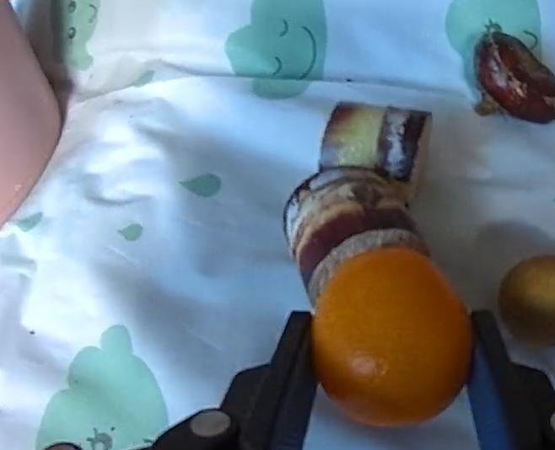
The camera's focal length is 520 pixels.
* **the spot at (309, 105) → the spot at (80, 333) length (cm):** 12
* **camera depth of the spot at (51, 146) (cm):** 22
* **straight-line distance the spot at (504, 73) to the spot at (430, 277) (cm):** 10
* **the spot at (195, 90) → the spot at (91, 108) length (cm):** 6
* **sensor-to-spot at (91, 108) distance (cm):** 23
* **viewer distance to the spot at (80, 333) (cm):** 15
* **measured depth of the spot at (195, 90) (cm):** 21
